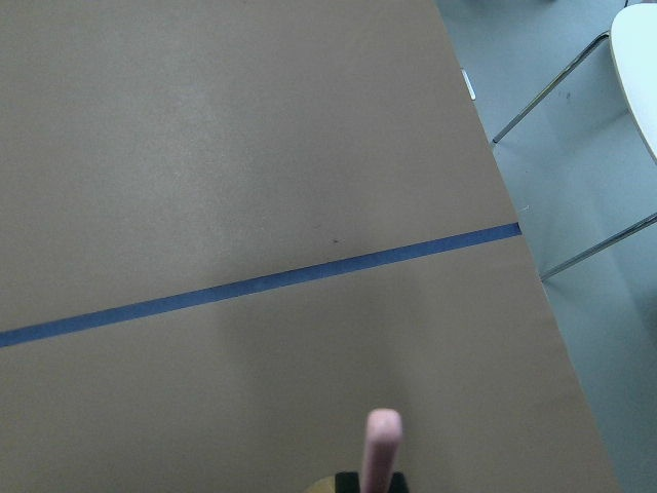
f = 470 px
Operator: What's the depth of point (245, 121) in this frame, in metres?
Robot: Approximately 0.370 metres.
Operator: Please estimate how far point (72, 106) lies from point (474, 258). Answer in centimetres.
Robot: roughly 32.5 centimetres
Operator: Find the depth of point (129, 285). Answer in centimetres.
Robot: Around 32.4 centimetres.
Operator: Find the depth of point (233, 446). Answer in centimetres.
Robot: 29.8 centimetres from the camera.
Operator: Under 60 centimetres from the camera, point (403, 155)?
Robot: yes
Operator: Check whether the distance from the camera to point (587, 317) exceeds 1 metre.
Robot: yes
